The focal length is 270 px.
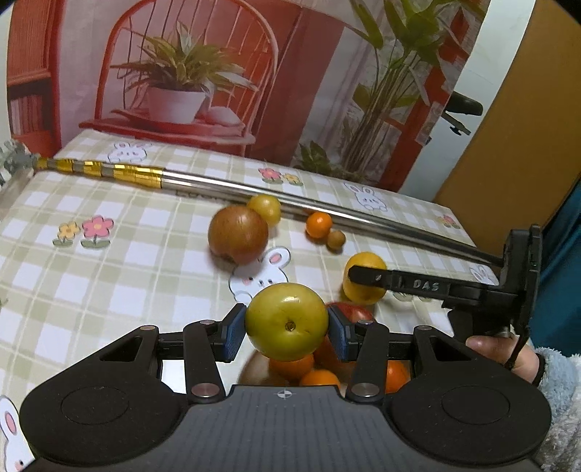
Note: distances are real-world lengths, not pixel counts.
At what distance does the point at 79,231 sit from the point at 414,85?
0.789m

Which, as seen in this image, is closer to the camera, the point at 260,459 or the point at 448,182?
the point at 260,459

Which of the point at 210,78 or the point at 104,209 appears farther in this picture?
the point at 210,78

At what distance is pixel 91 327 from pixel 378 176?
0.788 meters

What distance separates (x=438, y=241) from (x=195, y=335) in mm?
480

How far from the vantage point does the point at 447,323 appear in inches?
13.20

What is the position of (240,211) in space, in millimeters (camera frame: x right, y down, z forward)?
(-45, -35, 277)

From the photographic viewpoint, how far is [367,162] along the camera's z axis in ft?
2.442

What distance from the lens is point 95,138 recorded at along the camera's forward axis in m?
0.399

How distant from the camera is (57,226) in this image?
0.244m

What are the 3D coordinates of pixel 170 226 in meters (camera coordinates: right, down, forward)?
(-0.139, -0.023, 0.309)

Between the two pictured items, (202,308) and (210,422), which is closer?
(210,422)

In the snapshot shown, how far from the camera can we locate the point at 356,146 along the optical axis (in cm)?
70.4

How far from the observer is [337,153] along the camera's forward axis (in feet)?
2.349

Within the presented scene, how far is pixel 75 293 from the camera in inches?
8.07

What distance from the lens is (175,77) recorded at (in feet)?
1.593

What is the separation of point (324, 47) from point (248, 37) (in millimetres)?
174
